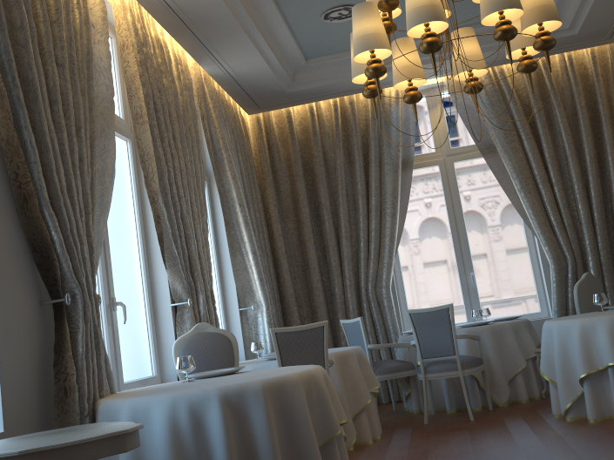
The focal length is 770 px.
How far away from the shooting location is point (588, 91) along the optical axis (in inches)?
398

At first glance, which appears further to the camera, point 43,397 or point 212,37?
point 212,37

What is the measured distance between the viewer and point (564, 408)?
6690 mm

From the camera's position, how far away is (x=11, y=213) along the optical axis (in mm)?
4405

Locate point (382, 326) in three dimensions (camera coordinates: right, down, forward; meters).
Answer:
(0.96, 1.22, 9.94)

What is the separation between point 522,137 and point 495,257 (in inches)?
275

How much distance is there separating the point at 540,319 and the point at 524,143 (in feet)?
7.33

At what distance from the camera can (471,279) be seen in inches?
407

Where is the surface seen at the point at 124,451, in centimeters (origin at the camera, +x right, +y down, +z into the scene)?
(-77, 93, 326)

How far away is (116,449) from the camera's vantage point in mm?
3240

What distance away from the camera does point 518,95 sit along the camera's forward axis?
1025cm

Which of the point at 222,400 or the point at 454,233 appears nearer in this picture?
the point at 222,400

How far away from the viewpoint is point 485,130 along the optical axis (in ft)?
33.7

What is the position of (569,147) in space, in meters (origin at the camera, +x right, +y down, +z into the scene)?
(3.29, -1.04, 9.84)

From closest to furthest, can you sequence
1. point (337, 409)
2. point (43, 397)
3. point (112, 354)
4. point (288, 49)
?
point (43, 397), point (337, 409), point (112, 354), point (288, 49)

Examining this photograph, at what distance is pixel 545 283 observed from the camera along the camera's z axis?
1001 cm

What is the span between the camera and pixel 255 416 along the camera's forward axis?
13.8 ft

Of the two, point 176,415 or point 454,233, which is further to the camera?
point 454,233

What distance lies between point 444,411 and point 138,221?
3.88 m

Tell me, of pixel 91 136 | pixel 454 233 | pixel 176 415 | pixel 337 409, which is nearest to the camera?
pixel 176 415

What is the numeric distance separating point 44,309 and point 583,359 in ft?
14.2

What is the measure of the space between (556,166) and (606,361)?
4037mm

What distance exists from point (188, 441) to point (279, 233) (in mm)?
6314
